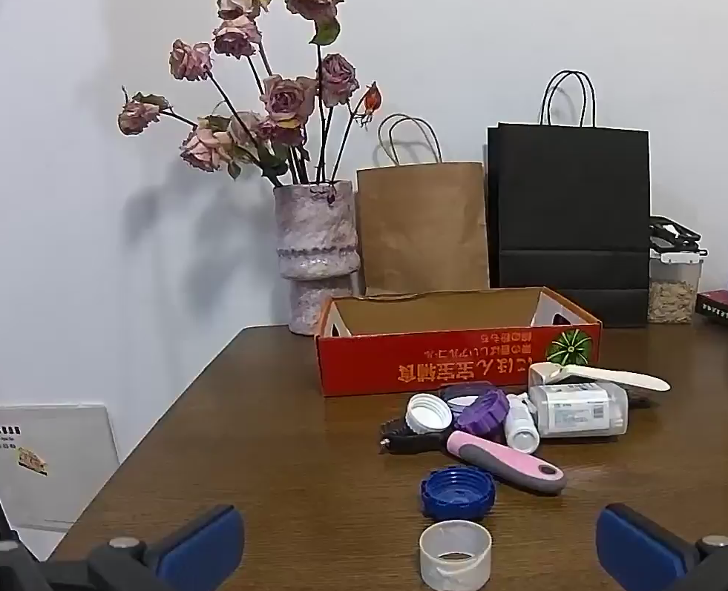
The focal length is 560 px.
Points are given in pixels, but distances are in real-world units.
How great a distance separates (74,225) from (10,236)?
0.179 meters

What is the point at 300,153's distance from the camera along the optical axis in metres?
0.792

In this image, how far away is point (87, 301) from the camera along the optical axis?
1.016 m

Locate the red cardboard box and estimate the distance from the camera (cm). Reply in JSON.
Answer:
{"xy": [458, 360], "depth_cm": 60.2}

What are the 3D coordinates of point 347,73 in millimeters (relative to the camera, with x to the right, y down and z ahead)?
(-28, -307, 721)

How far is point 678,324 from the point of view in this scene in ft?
2.687

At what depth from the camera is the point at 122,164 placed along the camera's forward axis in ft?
3.139

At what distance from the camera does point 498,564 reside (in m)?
0.312

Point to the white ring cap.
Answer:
[455,557]

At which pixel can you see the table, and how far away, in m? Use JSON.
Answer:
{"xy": [722, 471], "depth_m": 0.379}

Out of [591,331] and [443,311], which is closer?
[591,331]

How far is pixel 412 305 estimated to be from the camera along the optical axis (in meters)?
0.820

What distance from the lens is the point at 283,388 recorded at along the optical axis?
0.657 m

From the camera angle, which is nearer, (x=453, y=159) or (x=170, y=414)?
(x=170, y=414)

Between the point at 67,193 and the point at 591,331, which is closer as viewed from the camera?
the point at 591,331

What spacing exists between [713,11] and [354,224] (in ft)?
2.660

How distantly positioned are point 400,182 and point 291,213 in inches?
7.25

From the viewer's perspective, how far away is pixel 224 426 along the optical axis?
1.817 ft

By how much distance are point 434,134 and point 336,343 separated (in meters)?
0.477

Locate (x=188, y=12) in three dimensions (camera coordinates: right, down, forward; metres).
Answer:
(-0.331, -0.528, 0.890)
